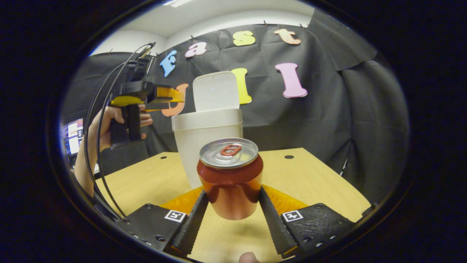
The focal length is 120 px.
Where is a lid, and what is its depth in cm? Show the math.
Position in the image: (229, 152)
Edge pixels: (200, 153), (257, 153)
Apparent size = 257 - 200 = 57 px
Physical size ≈ 5.2 cm
Depth = focal length × physical size / apparent size = 120 × 5.2 / 57 = 10.9 cm
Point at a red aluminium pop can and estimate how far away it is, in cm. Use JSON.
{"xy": [229, 168], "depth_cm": 8.6}
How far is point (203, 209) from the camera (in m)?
0.098
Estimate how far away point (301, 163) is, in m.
0.475
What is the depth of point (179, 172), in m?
0.517
